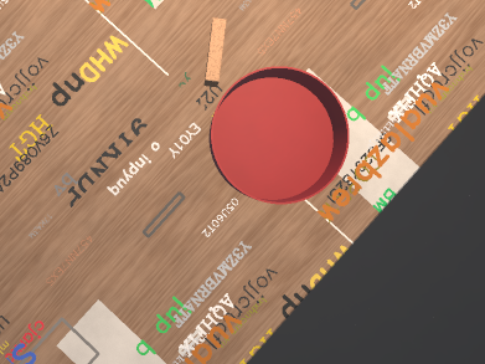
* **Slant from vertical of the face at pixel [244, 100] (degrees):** 90
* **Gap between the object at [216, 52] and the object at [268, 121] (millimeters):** 15
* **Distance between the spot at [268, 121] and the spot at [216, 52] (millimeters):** 110
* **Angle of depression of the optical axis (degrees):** 85
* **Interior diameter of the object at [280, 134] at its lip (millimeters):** 151
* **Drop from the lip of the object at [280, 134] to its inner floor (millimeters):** 67
